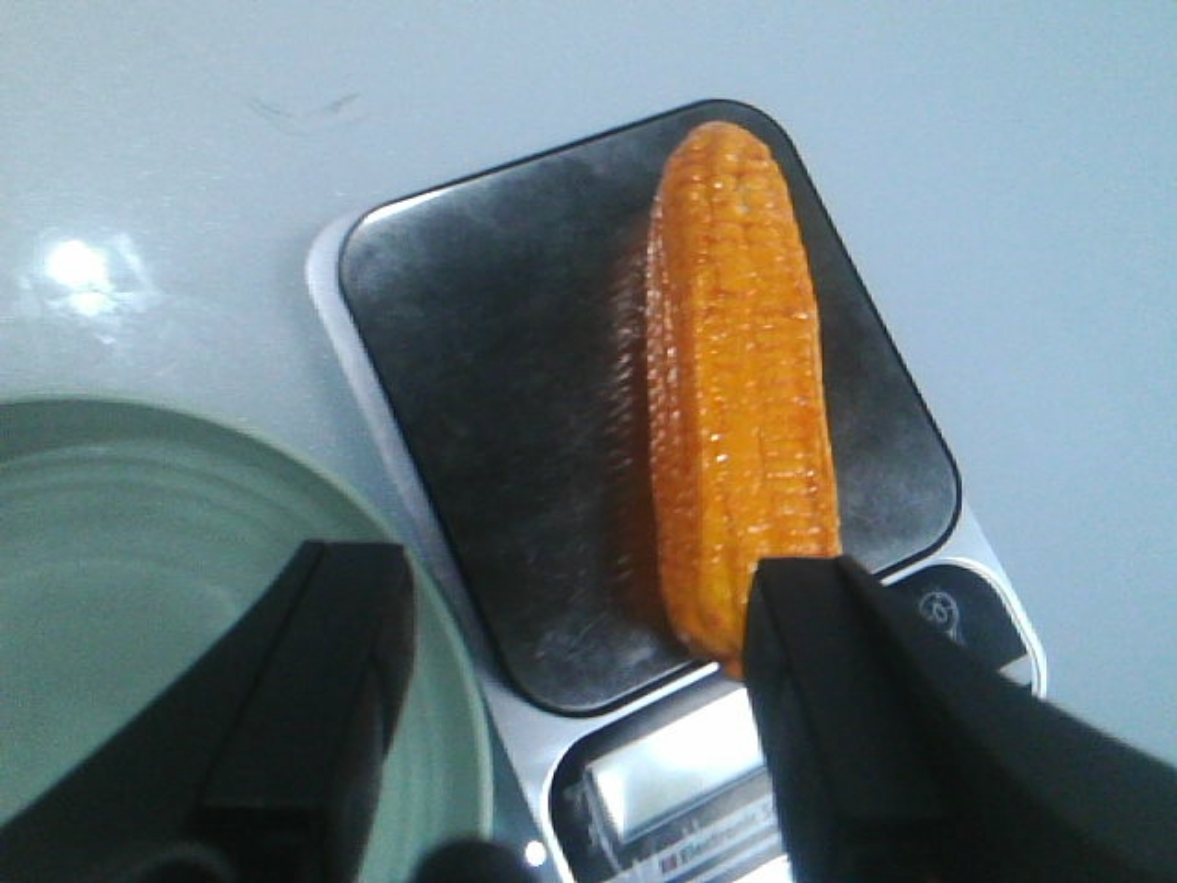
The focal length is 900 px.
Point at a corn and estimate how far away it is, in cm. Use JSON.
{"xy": [742, 460], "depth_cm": 19.7}
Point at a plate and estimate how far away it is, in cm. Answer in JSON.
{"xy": [153, 519], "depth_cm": 23.6}
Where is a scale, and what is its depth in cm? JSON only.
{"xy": [480, 298], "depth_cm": 23.4}
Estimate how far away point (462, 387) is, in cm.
22.8
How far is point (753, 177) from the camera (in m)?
0.22
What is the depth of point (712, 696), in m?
0.23
